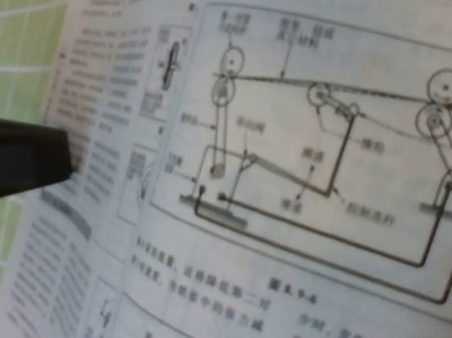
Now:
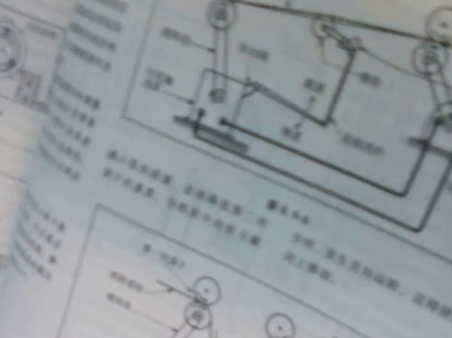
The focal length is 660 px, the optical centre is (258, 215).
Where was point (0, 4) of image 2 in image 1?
[155, 154]
